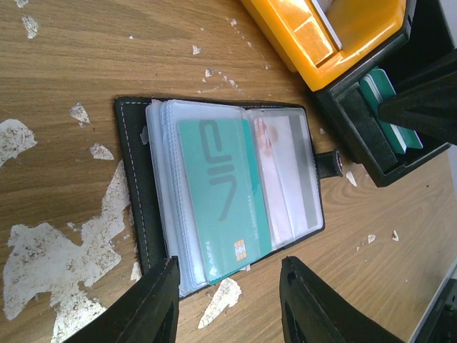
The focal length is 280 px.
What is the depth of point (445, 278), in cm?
45.0
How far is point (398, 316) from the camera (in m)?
0.318
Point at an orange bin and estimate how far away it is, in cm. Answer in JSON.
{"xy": [319, 46], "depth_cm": 18.9}
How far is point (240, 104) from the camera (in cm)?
18.5
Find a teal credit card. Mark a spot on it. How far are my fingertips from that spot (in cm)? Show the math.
Where the fingertips would meet: at (229, 275), depth ≈ 9.5 cm
Teal credit card: at (218, 146), depth ≈ 15.7 cm
Forward = object depth - fingertip depth = 15.7 - 9.5 = 6.2 cm
Right of the fingertips ≈ -0.6 cm
Down from the fingertips ≈ -5.0 cm
Distance = √(forward² + right² + down²) = √(6.2² + (-0.6)² + (-5.0)²) = 8.0 cm
